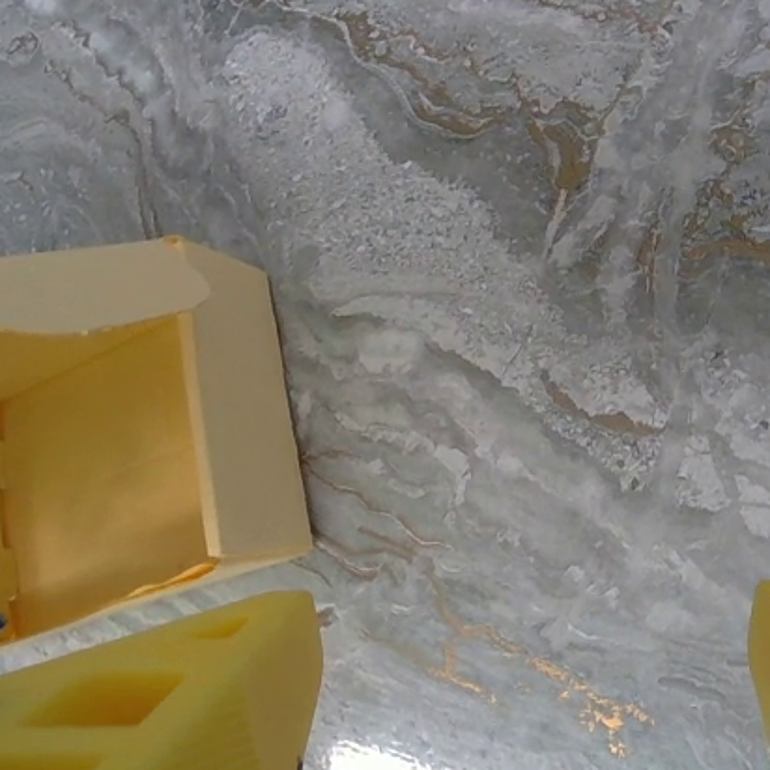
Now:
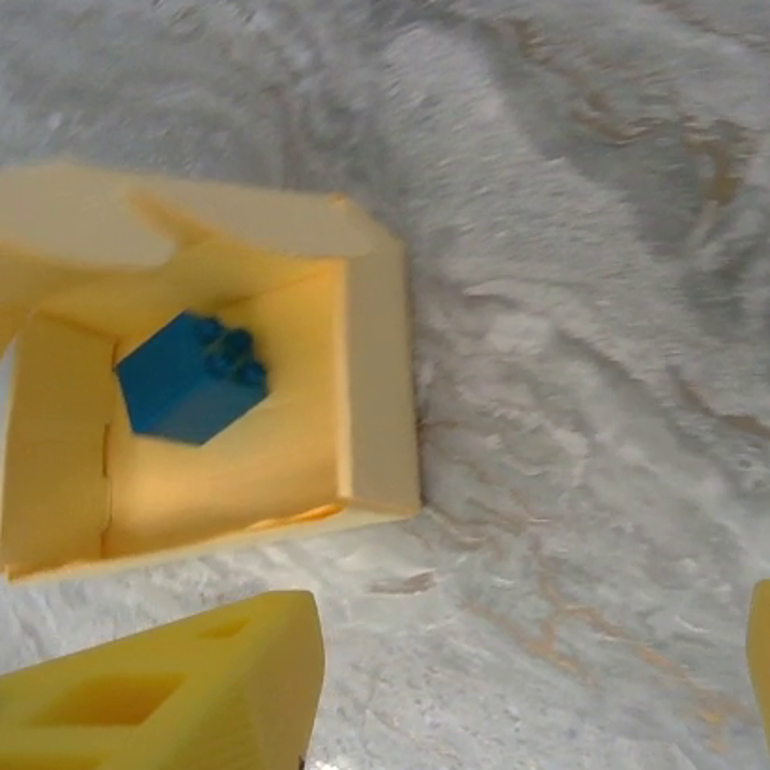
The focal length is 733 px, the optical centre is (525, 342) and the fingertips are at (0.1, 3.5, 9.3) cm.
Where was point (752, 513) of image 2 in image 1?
[631, 513]
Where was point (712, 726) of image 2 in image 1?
[613, 730]
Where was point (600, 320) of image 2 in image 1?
[467, 329]
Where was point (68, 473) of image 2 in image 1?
out of view
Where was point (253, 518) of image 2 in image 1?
[136, 583]
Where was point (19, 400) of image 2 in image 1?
out of view
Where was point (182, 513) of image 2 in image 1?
[80, 575]
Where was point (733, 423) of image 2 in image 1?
[605, 422]
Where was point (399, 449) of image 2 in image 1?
[279, 489]
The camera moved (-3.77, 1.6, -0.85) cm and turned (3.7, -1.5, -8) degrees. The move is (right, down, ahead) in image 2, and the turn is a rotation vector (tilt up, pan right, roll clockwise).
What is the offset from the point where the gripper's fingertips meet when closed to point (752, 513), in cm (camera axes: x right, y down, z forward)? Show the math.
In image 1: (631, 513)
Lens distortion: small
Corrected for the turn = (631, 513) rotated by (-3.7, 1.5, 8) degrees = (624, 579)
Disparity in x = 624 - 752 = -128 px
Pixels from centre = 624 - 525 = 99 px
Depth = (focal length * move right - pixels from centre * move ahead) / disparity = (733 * (-3.77) - 99 * (-0.85)) / (-128) = (-2763.41 - (-84.15)) / (-128) = -2679.26 / (-128) = 20.9 cm
Right of the camera = (x - centre x) * depth / focal length = (752 - 525) * 20.9 / 733 = 6.5 cm
Down from the camera = (y - centre y) * depth / focal length = (513 - 342) * 20.9 / 733 = 4.9 cm
From the fingertips = (right, down, depth) - fingertips = (6.5, 4.9, 20.9) - (0.1, 3.5, 9.3) = (6.4, 1.4, 11.6) cm
Would closing now pinch that exact spot? no
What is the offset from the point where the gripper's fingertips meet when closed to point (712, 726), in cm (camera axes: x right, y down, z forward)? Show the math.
In image 1: (613, 730)
Lens distortion: small
Corrected for the turn = (613, 730) rotated by (-3.7, 1.5, 8) degrees = (576, 804)
Disparity in x = 576 - 712 = -136 px
Pixels from centre = 576 - 525 = 51 px
Depth = (focal length * move right - pixels from centre * move ahead) / disparity = (733 * (-3.77) - 51 * (-0.85)) / (-136) = (-2763.41 - (-43.35)) / (-136) = -2720.06 / (-136) = 20.0 cm
Right of the camera ~ 5.2 cm
Down from the camera ~ 10.6 cm
From the fingertips = (right, down, depth) - fingertips = (5.2, 10.6, 20.0) - (0.1, 3.5, 9.3) = (5.1, 7.1, 10.7) cm
Would closing now pinch that exact spot? no
